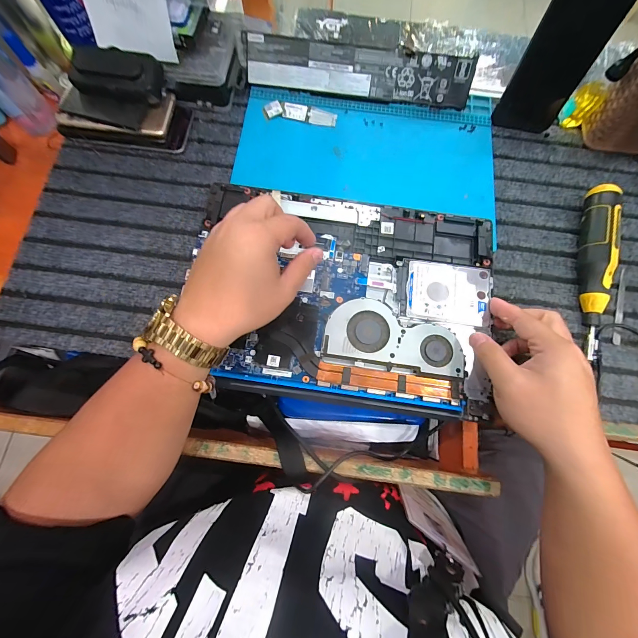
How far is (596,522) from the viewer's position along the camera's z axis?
23.8 cm

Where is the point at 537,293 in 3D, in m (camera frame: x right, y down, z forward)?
(0.268, -0.032, 0.383)

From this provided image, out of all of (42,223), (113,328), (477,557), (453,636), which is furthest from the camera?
(477,557)

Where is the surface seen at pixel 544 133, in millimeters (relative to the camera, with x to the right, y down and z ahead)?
(326, -268, 451)

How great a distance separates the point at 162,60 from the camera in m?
0.39

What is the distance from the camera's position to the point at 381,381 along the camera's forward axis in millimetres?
329

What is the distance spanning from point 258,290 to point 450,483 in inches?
11.08

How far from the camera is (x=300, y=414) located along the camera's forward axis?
396mm

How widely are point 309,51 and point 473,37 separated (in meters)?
0.35

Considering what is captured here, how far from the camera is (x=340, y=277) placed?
0.36 m

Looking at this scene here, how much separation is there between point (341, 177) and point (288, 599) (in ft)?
1.47

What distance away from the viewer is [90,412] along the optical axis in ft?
0.85

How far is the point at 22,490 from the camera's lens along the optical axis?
25.2cm

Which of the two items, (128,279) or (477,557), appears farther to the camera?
(477,557)

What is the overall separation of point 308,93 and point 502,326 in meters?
0.42

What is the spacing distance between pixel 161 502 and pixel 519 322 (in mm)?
520

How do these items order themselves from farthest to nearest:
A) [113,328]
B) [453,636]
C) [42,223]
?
[42,223] → [113,328] → [453,636]

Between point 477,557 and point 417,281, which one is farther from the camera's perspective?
point 477,557

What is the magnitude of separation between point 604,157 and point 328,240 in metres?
0.42

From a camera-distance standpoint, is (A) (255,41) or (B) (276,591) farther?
(A) (255,41)

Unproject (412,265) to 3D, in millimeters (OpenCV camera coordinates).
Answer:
(109, -63, 364)

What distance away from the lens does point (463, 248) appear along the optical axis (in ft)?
1.24

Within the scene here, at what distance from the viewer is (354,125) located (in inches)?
17.27
